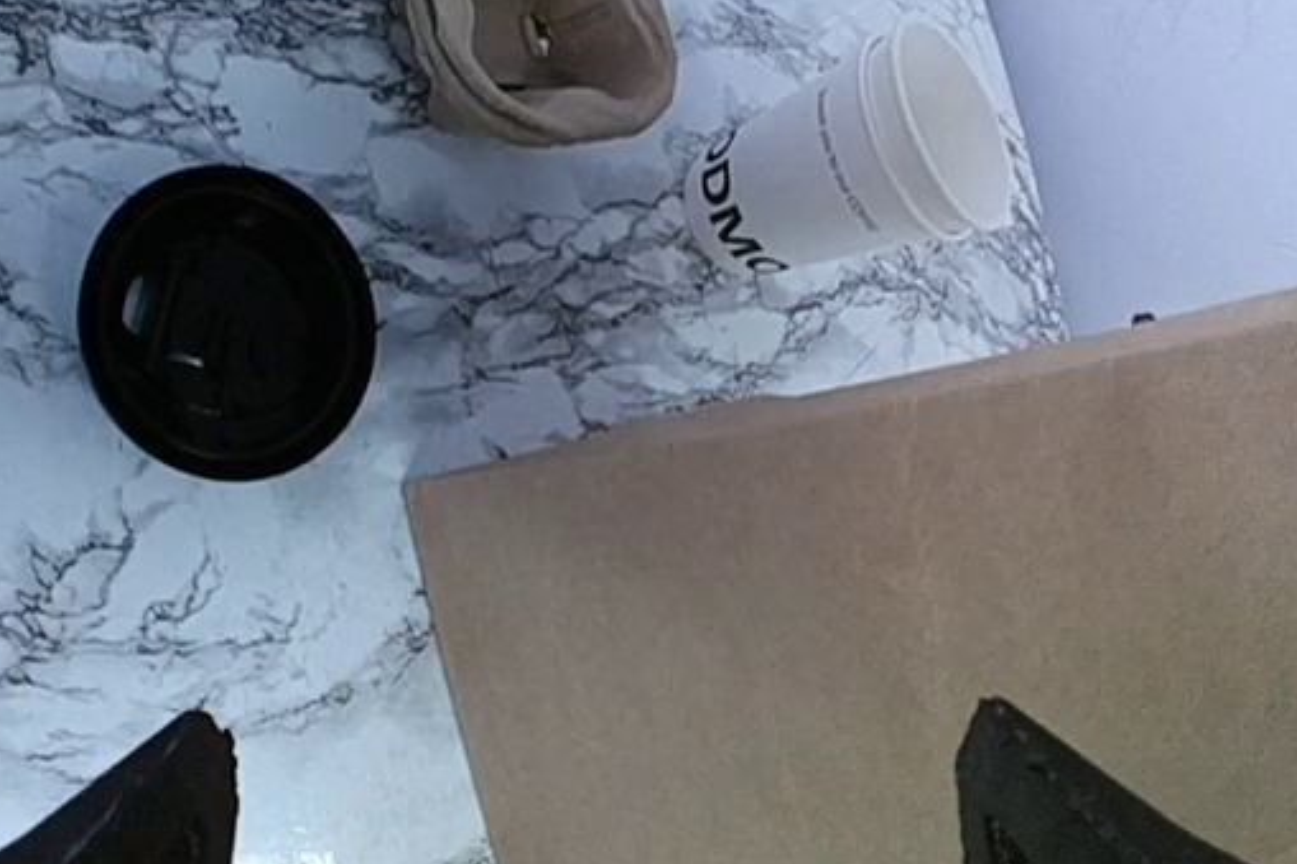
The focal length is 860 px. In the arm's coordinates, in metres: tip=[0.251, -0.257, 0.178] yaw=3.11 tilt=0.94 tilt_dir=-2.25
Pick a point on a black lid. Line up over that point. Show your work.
Black lid: at (228, 327)
Spot straight below the gripper: (221, 630)
Gap right in the image ≈ -0.004 m
Gap up in the image ≈ 0.089 m
Image right, in the arm's axes = (cos(yaw), sin(yaw)) = (cos(3.11), sin(3.11)) = (-1.000, 0.032)
Image up, in the arm's axes = (-sin(yaw), cos(yaw)) = (-0.032, -1.000)
Move = gap right × image right + gap up × image up = -0.004 × (-1.000, 0.032) + 0.089 × (-0.032, -1.000) = (0.001, -0.089) m
Goal = tip + move = (0.251, -0.257) + (0.001, -0.089) = (0.252, -0.346) m
Length of the move = √(0.001² + (-0.089)²) = 0.089 m
Already lined up (within 0.02 m)? 0.089 ≥ 0.02, so no
